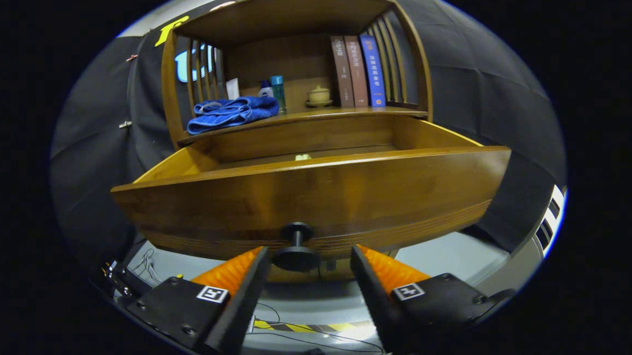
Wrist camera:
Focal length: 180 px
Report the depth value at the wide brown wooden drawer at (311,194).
14.3 cm.

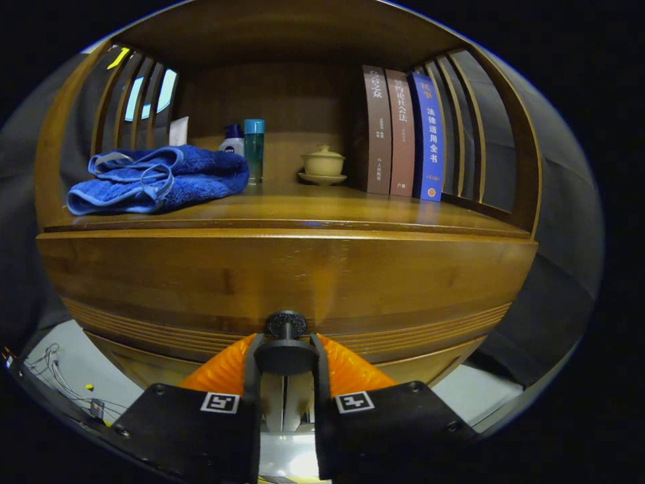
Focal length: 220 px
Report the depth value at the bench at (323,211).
15.6 cm.

